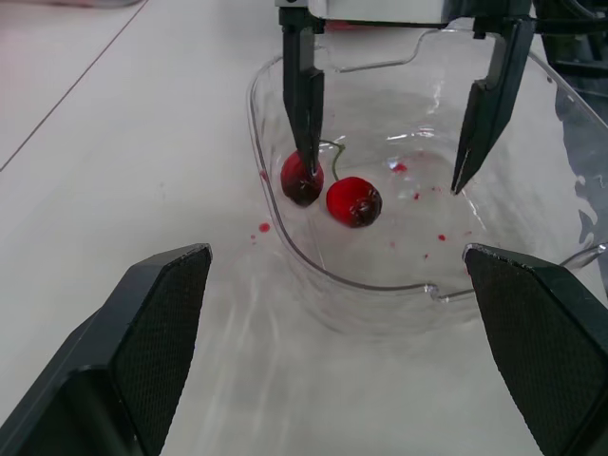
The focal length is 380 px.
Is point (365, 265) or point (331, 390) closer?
point (331, 390)

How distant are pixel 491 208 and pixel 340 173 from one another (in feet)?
0.33

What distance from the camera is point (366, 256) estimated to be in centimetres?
22.3

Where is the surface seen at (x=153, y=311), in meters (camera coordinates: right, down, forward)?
(-0.027, 0.015, 0.067)

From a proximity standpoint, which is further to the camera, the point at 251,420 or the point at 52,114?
the point at 52,114

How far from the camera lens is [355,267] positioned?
0.721 feet

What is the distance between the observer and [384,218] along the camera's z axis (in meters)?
0.24

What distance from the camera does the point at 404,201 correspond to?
0.806ft

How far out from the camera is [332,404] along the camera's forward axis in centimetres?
17.9

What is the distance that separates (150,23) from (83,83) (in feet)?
0.34

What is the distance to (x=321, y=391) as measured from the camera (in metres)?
0.18

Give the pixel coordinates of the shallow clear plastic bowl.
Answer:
(341, 294)

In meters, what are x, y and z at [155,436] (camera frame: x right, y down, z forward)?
(-0.027, 0.037, 0.066)

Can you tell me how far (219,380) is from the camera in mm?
186

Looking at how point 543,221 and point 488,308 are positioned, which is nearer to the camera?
point 488,308

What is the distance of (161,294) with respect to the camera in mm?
70

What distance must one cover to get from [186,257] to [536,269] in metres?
0.07

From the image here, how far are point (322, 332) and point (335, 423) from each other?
0.04 meters
